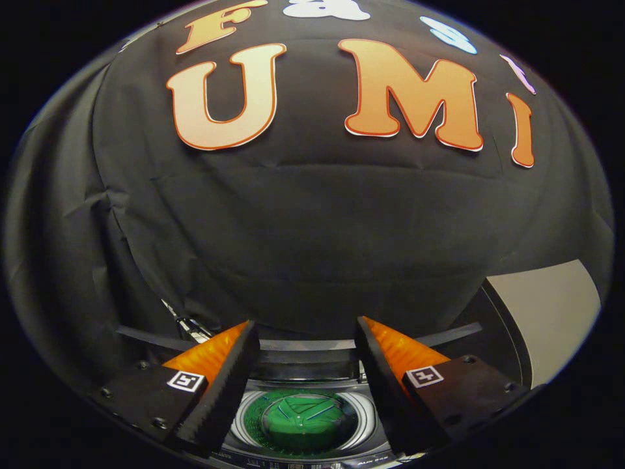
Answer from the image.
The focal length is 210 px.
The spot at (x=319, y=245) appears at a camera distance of 0.454 m.
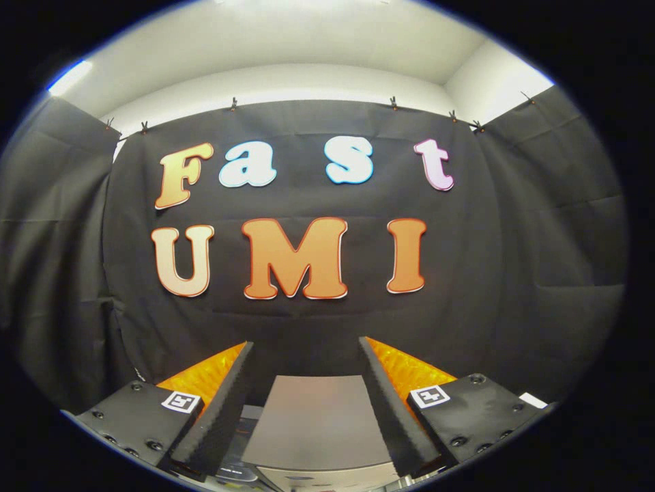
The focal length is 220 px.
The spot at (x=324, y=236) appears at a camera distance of 0.682 m.
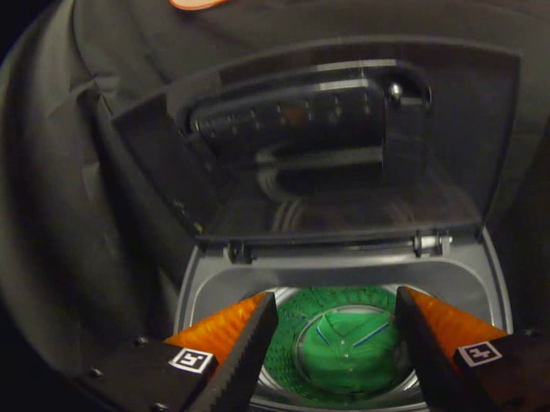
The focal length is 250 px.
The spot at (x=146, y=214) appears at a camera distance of 0.684 m.
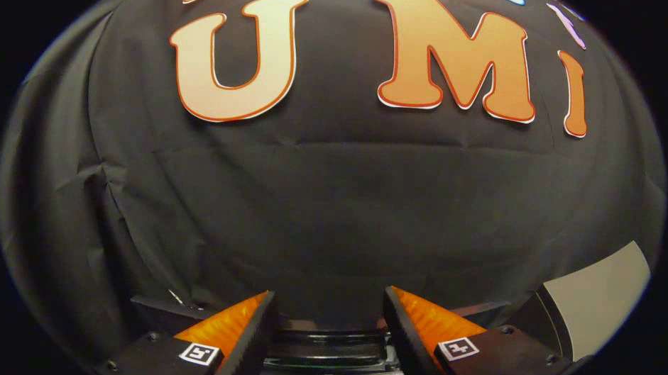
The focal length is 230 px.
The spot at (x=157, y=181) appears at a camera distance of 0.445 m.
